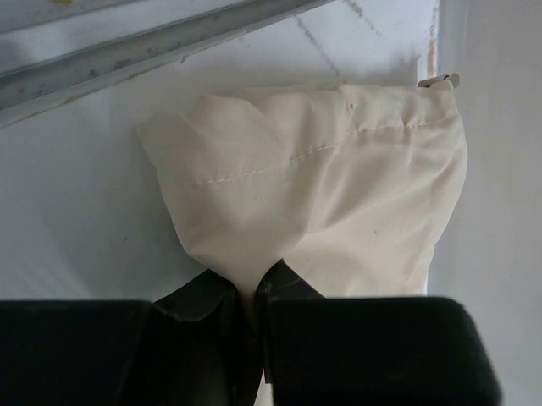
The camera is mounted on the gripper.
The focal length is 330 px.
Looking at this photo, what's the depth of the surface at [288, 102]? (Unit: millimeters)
137 millimeters

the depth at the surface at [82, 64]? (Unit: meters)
0.103 meters

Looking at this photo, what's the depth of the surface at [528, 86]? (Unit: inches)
9.0 inches

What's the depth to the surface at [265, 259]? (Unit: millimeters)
111 millimeters

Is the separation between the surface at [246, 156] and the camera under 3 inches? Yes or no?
no

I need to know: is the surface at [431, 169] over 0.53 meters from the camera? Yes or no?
no

